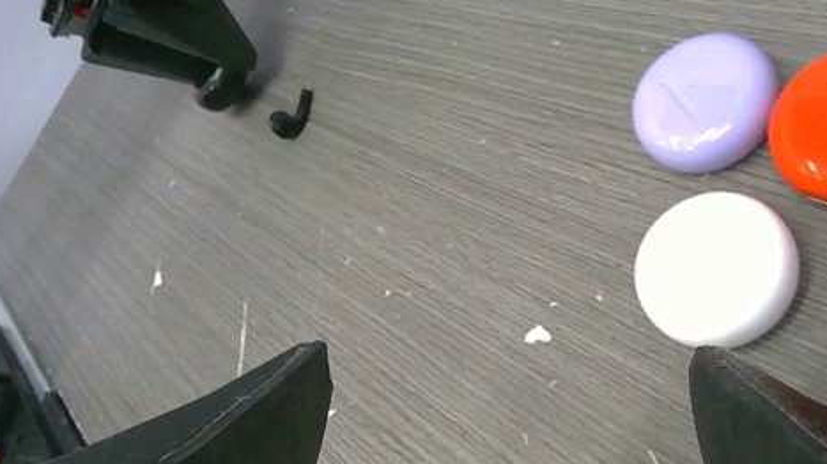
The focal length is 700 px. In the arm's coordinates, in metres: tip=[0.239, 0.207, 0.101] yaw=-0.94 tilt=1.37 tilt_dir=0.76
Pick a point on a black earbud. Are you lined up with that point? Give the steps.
Black earbud: at (285, 126)
Going straight down, the gripper lands at: (659, 441)
Offset right in the picture ≈ -0.192 m
Offset up in the picture ≈ 0.192 m
Picture right, in the arm's axes = (cos(yaw), sin(yaw)) = (cos(-0.94), sin(-0.94)) = (0.590, -0.808)
Picture up, in the arm's axes = (-sin(yaw), cos(yaw)) = (0.808, 0.590)
Move = offset right * picture right + offset up * picture up = -0.192 * (0.590, -0.808) + 0.192 * (0.808, 0.590) = (0.042, 0.268) m
Target = tip + move = (0.239, 0.207) + (0.042, 0.268) = (0.281, 0.475) m
Distance to move = sqrt(0.042^2 + 0.268^2) = 0.271 m
Lined up (within 0.02 m)? 0.271 >= 0.02, so no
